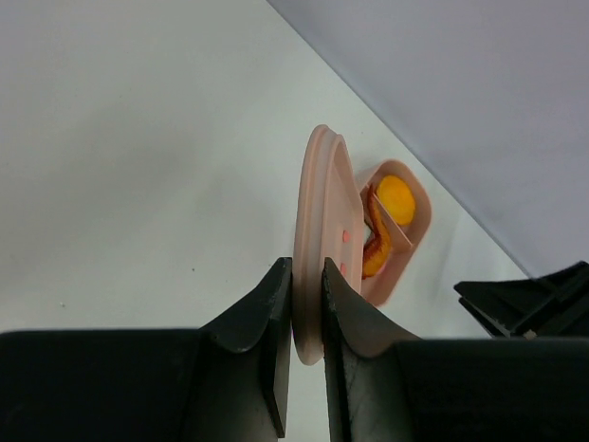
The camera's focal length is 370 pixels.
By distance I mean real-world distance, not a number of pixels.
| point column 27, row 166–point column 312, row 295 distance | 27.2 cm |
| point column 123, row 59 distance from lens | 34.2 cm |
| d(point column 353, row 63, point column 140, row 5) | 25.4 cm |
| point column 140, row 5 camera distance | 36.3 cm |
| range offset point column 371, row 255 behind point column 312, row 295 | 28.0 cm |
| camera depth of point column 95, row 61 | 32.9 cm |
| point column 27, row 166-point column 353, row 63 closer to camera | point column 27, row 166 |
